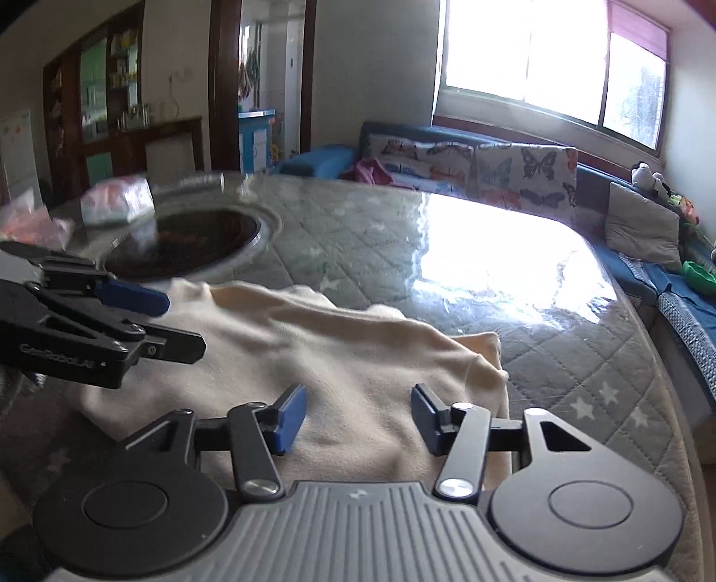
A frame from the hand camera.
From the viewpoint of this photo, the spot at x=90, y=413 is 14.5 centimeters away.
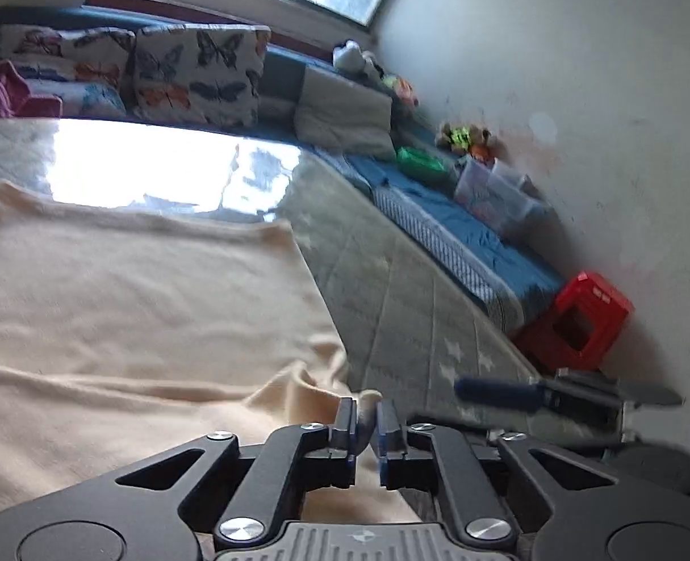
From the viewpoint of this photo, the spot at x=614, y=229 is 163.4 centimeters away.
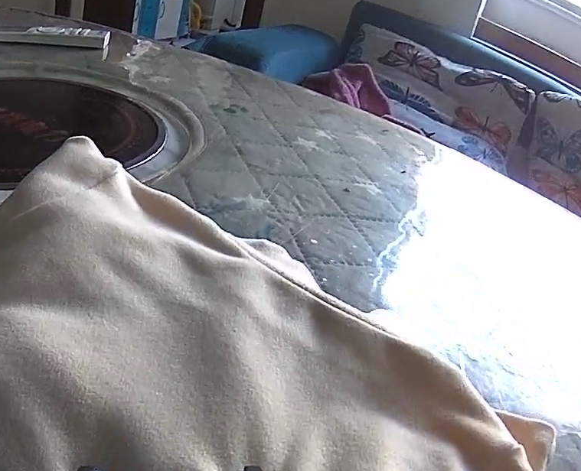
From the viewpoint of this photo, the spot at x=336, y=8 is 198.4 centimeters away.
